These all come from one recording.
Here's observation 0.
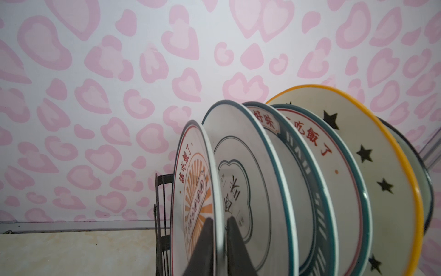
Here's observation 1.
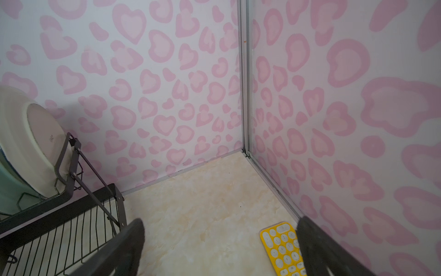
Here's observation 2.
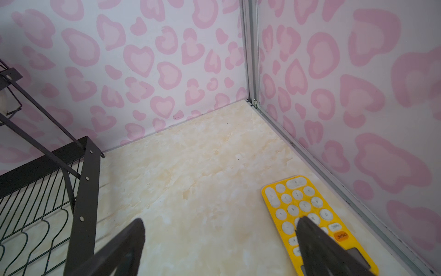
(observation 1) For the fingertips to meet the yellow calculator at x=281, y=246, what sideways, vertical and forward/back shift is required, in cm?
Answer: 15 cm right, 28 cm down and 15 cm forward to get there.
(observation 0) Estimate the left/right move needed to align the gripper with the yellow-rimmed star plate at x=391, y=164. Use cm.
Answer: It's 12 cm right.
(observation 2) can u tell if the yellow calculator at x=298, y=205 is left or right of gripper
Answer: My answer: right.
